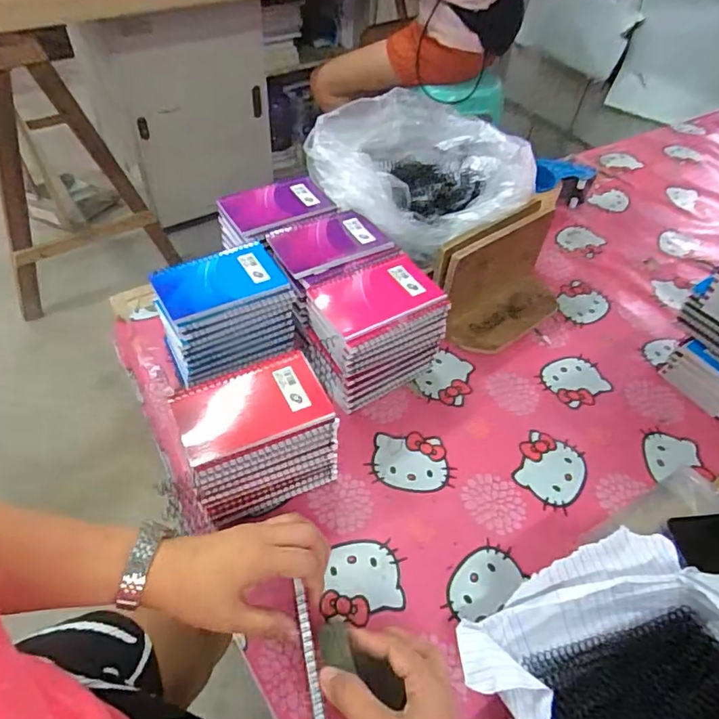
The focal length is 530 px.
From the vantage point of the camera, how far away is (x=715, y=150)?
105.6 centimetres

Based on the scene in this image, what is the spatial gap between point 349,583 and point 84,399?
46.99 inches

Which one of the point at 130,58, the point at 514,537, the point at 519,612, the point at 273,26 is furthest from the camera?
the point at 273,26

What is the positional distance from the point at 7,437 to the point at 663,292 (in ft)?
4.93

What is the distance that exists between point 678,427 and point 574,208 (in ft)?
1.46

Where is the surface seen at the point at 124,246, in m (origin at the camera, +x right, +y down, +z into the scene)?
(-0.784, -0.377, 1.757)

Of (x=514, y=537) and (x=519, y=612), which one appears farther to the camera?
(x=514, y=537)

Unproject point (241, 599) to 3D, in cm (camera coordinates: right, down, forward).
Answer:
(-8.5, 17.3, 37.9)

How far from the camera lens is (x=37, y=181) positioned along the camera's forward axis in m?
1.94

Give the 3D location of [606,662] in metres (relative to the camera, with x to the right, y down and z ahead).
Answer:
(0.205, 0.251, 0.435)

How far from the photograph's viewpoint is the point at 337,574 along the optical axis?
0.49 m

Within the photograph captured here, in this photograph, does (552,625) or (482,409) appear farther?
(482,409)

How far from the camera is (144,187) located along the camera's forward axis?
193.4 centimetres

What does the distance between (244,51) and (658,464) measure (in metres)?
1.57

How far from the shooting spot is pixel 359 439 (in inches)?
23.18

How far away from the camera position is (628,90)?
1692mm

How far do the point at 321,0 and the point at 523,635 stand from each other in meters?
1.87

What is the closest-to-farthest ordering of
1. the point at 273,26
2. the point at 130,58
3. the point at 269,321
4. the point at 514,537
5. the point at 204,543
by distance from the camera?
1. the point at 204,543
2. the point at 514,537
3. the point at 269,321
4. the point at 130,58
5. the point at 273,26

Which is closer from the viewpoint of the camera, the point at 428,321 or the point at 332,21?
the point at 428,321

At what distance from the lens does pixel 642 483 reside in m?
0.57

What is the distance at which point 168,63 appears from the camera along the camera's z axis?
1.54 meters

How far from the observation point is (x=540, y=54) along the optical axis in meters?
1.79

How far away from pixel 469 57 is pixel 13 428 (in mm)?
1561
